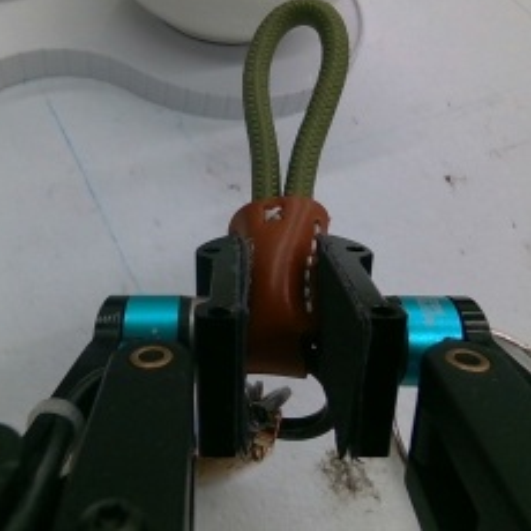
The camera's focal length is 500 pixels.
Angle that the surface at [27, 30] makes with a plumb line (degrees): 89°
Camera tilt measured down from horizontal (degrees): 58°
